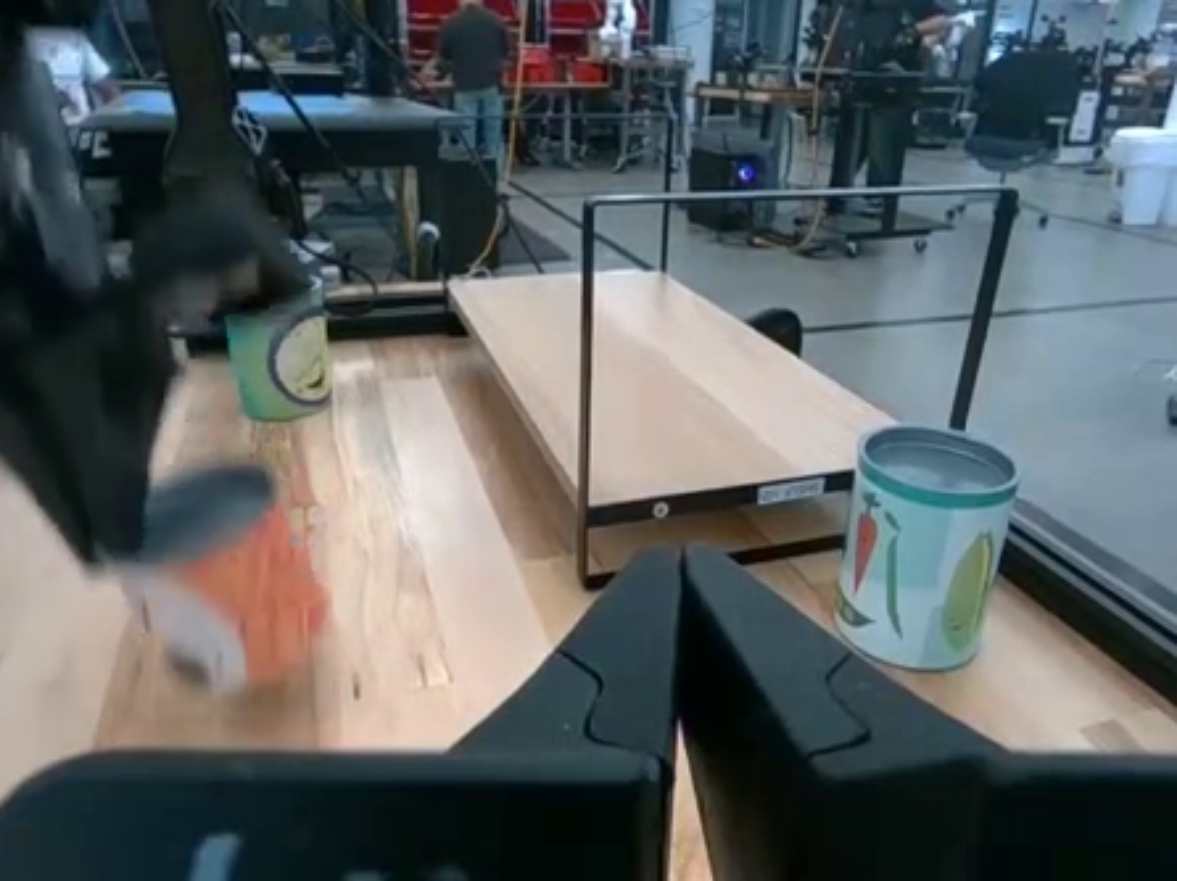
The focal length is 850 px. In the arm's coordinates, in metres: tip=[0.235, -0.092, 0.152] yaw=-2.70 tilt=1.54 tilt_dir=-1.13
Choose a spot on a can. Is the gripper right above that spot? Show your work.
Can: at (935, 489)
Where the gripper would land: below the image
Offset right in the image ≈ 0.119 m
Offset up in the image ≈ 0.199 m
Image right, in the arm's axes = (cos(yaw), sin(yaw)) = (cos(-2.70), sin(-2.70)) = (-0.904, -0.427)
Image up, in the arm's axes = (-sin(yaw), cos(yaw)) = (0.427, -0.904)
Move = offset right × image right + offset up × image up = 0.119 × (-0.904, -0.427) + 0.199 × (0.427, -0.904) = (-0.023, -0.231) m
Target = tip + move = (0.235, -0.092) + (-0.023, -0.231) = (0.212, -0.323) m
Length of the move = √((-0.023)² + (-0.231)²) = 0.232 m
Lined up (within 0.02 m)? 0.232 ≥ 0.02, so no
